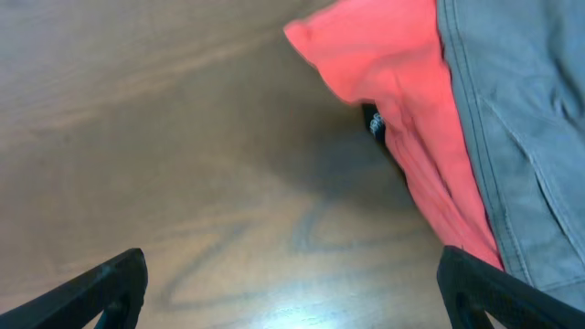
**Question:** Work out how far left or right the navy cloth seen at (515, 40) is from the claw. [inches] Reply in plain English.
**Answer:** Should be 7.2 inches right.

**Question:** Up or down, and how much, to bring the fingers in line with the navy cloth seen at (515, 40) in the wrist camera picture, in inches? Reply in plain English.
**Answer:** Move 2.5 inches up.

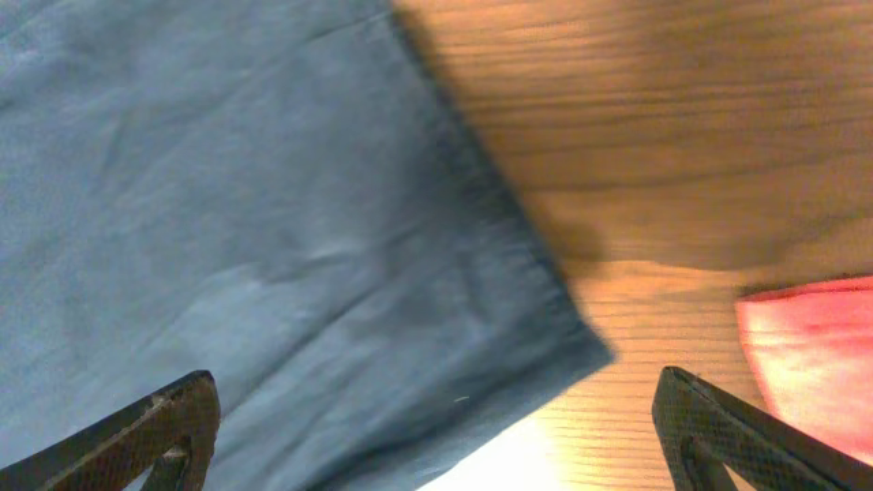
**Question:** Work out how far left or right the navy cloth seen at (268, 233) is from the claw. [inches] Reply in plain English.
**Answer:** Should be 3.0 inches left.

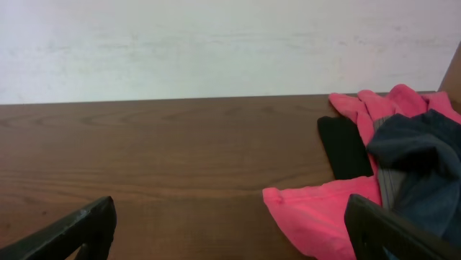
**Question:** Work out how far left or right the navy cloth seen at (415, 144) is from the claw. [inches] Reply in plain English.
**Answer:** Should be 8.4 inches right.

